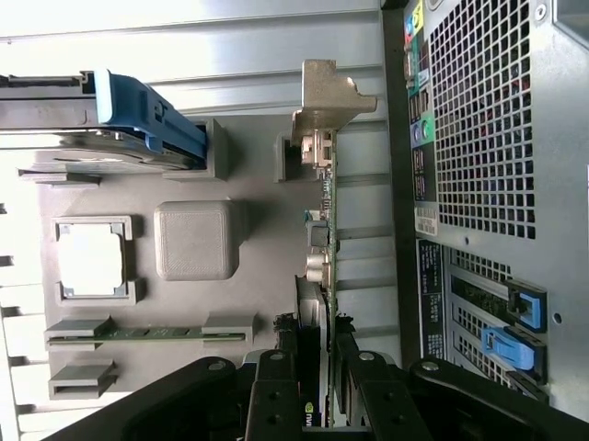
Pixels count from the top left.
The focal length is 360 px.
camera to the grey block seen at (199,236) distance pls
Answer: Roughly 129 mm.
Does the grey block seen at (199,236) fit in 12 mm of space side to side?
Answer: No.
